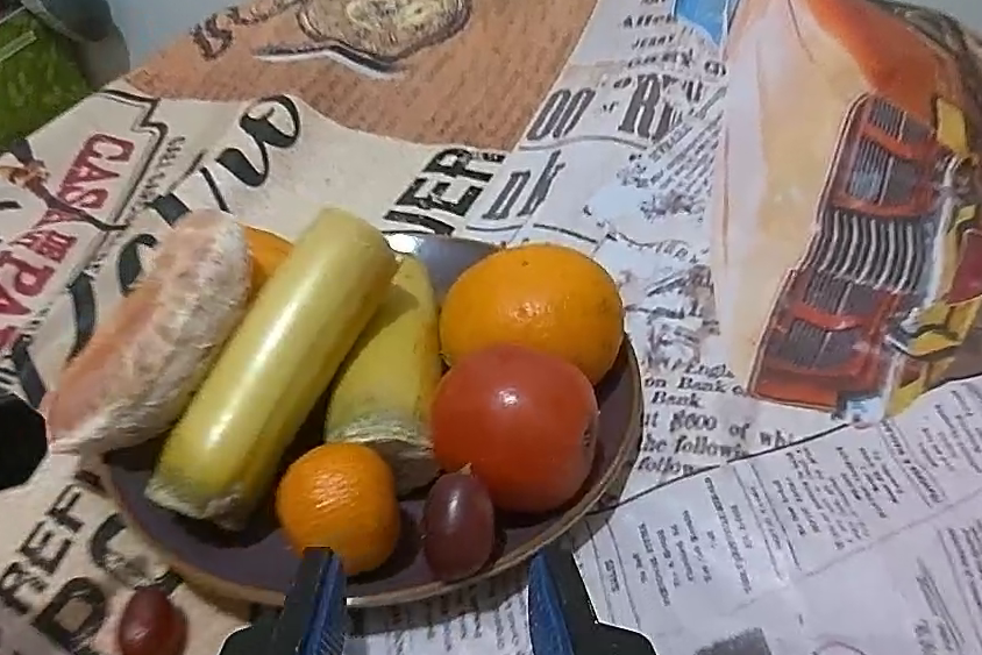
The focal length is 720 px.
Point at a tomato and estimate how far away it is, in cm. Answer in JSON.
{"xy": [514, 427], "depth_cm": 19.1}
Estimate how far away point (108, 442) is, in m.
0.226
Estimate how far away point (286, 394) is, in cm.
21.5
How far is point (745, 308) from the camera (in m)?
0.269
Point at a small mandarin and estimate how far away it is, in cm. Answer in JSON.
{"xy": [339, 505], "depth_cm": 18.9}
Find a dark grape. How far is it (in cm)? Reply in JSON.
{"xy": [456, 519], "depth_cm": 18.4}
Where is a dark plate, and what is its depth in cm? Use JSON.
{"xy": [218, 548], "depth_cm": 21.2}
